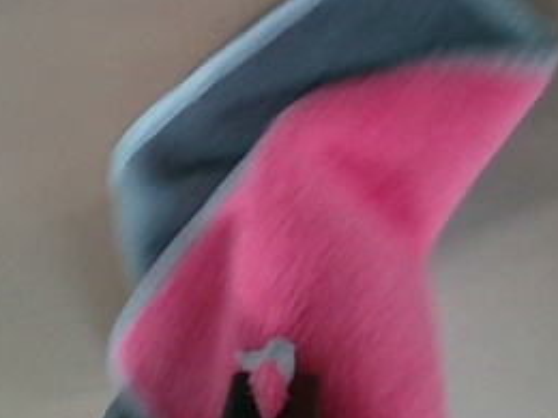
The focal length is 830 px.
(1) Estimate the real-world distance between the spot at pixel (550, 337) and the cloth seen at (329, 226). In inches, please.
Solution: 6.2 inches
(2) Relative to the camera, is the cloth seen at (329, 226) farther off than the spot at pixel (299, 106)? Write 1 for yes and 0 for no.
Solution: 0
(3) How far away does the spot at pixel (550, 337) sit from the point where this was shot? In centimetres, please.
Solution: 29.5 centimetres
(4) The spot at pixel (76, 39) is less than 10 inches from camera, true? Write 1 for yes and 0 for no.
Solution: 1
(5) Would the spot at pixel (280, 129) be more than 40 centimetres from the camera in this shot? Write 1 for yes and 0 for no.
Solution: 0
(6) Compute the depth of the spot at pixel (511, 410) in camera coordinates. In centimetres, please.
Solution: 32.3 centimetres
